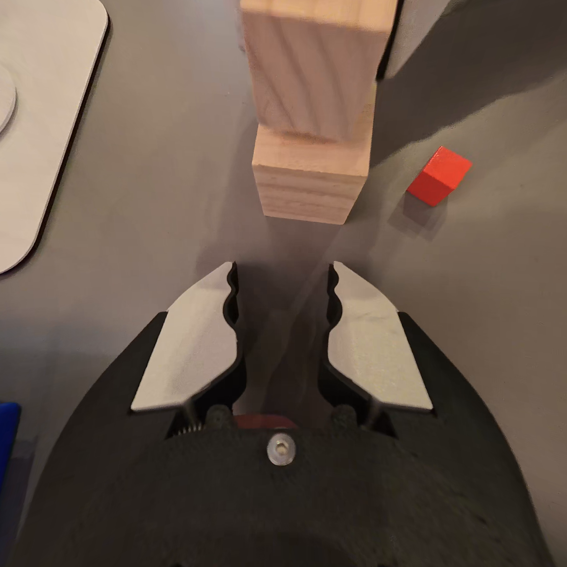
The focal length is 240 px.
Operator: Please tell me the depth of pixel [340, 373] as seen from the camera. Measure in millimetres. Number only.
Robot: 68
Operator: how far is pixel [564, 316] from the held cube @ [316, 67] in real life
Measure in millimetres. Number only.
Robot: 185
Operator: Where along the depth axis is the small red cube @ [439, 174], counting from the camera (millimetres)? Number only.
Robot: 133
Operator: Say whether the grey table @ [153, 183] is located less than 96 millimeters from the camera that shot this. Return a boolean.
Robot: false
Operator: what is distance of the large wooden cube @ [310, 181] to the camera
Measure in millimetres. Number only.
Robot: 109
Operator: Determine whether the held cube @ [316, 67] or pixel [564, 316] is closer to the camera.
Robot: held cube @ [316, 67]
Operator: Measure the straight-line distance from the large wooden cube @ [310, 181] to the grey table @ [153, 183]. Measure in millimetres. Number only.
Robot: 113
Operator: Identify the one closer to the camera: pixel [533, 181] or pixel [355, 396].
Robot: pixel [355, 396]
